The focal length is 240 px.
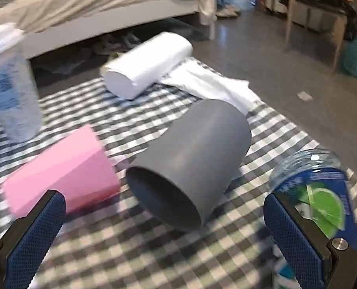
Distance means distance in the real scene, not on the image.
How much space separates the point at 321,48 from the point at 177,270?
2.185 m

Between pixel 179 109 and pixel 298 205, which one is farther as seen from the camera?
pixel 179 109

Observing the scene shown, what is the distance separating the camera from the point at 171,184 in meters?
0.201

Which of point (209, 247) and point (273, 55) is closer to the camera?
point (209, 247)

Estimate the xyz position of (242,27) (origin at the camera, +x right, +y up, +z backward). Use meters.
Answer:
(0.602, 1.050, -1.970)

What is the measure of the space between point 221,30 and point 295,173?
2.058 meters

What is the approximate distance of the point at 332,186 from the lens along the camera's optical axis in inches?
5.37

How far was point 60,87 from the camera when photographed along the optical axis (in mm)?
1286

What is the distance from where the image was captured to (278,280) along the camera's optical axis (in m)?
0.127

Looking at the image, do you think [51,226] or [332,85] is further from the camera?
[332,85]

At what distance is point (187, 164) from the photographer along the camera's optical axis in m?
0.156

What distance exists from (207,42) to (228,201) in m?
1.717

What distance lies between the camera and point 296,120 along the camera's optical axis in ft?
3.479

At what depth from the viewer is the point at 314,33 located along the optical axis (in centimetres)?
200.5

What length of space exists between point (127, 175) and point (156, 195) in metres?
0.033

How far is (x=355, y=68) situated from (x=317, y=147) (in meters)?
1.618

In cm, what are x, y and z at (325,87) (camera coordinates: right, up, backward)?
(91.9, 33.5, -126.8)

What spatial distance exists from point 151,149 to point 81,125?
16.2 cm

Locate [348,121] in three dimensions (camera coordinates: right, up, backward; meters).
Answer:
(0.894, 0.102, -1.040)

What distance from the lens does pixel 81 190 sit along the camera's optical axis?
18.0 cm

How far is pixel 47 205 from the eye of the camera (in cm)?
9.1

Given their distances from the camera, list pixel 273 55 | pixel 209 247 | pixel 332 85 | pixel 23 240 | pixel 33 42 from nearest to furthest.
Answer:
pixel 23 240 < pixel 209 247 < pixel 33 42 < pixel 332 85 < pixel 273 55

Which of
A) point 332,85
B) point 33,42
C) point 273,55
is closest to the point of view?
point 33,42
